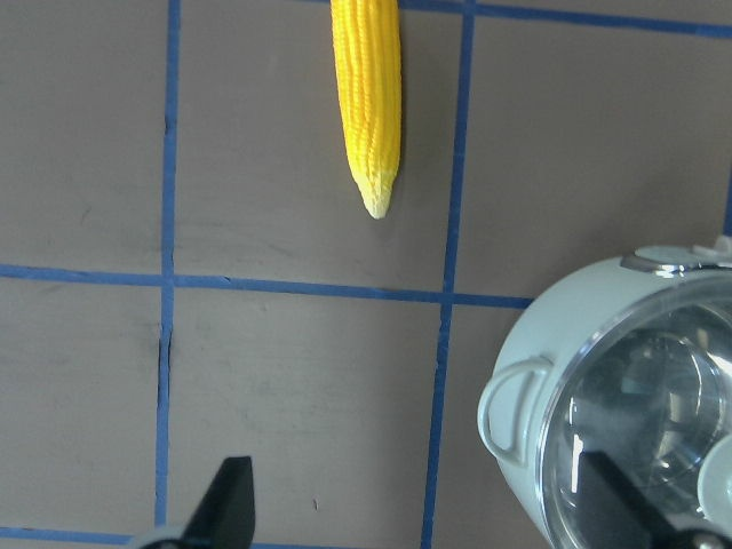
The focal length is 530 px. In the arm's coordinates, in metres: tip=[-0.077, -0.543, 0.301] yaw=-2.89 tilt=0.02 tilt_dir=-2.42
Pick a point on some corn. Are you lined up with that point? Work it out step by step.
Corn: pixel (367, 52)
Spot straight below the gripper: (377, 309)
Gap right in the image ≈ -0.008 m
Gap up in the image ≈ 0.200 m
Image right, in the arm's axes = (cos(yaw), sin(yaw)) = (cos(-2.89), sin(-2.89)) = (-0.969, -0.249)
Image up, in the arm's axes = (-sin(yaw), cos(yaw)) = (0.249, -0.969)
Move = gap right × image right + gap up × image up = -0.008 × (-0.969, -0.249) + 0.200 × (0.249, -0.969) = (0.058, -0.192) m
New position = tip + move = (-0.077, -0.543) + (0.058, -0.192) = (-0.019, -0.735) m
Distance to move = √(0.058² + (-0.192)²) = 0.201 m
Lined up (within 0.02 m)? 0.201 ≥ 0.02, so no
